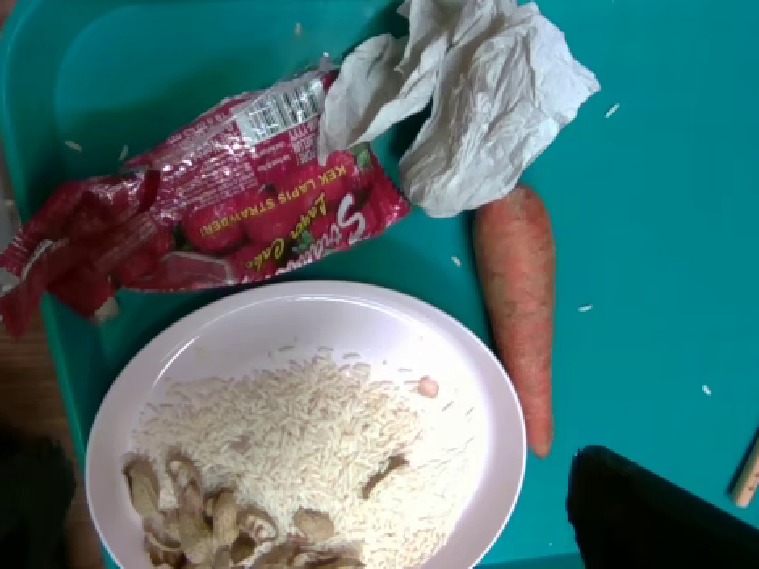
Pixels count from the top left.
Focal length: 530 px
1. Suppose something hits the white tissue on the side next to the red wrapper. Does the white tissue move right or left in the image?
Right
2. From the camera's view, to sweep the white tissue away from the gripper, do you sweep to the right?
Yes
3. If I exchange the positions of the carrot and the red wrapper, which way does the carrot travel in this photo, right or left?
Left
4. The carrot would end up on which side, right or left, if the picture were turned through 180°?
Left
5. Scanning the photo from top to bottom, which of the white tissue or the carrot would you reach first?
The white tissue
